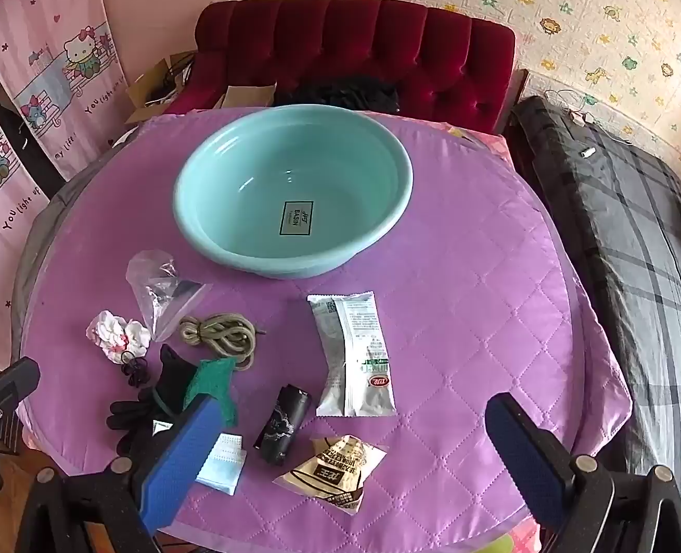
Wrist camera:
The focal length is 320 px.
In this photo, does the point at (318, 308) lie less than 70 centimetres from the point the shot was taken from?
Yes
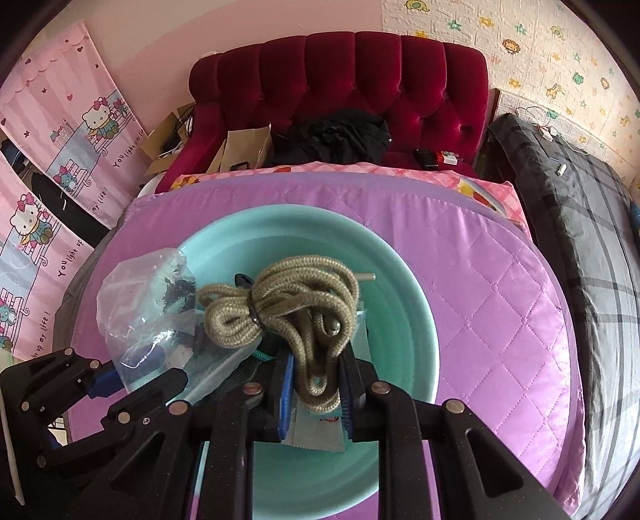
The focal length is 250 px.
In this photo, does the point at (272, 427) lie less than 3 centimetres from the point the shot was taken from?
No
